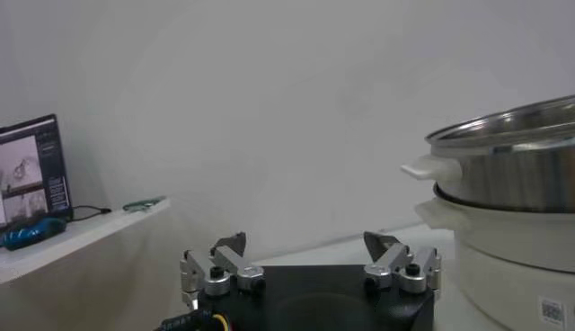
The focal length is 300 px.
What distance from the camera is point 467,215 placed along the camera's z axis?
1.042ft

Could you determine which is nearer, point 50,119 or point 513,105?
point 513,105

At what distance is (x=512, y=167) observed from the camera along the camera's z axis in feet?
0.86

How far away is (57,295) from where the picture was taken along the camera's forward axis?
2.735 feet

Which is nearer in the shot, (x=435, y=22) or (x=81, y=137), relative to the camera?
(x=435, y=22)

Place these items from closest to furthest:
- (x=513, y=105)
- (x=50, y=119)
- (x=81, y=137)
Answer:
(x=513, y=105)
(x=50, y=119)
(x=81, y=137)

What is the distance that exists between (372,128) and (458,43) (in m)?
0.25

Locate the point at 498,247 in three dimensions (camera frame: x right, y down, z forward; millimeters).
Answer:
(212, 81, 298)

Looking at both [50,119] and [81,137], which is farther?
[81,137]

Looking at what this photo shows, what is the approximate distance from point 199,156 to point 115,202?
0.27m

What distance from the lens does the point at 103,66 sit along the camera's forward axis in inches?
29.32

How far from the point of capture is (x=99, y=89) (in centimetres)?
75.3

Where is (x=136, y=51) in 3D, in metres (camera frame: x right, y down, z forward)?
(-0.384, -0.290, 0.729)

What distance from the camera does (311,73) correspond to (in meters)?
0.68

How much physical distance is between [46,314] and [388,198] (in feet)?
3.31

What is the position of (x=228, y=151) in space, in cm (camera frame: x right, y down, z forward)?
(-15.1, -4.1, 72.5)

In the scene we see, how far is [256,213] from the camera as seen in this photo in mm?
733

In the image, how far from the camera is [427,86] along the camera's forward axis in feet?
2.12

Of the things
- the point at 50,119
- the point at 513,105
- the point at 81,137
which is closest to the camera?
the point at 513,105

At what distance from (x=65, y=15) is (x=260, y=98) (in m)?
0.55

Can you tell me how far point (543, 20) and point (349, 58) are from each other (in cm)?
39.5

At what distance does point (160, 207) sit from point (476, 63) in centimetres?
72.8

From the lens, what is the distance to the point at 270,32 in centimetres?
68.0
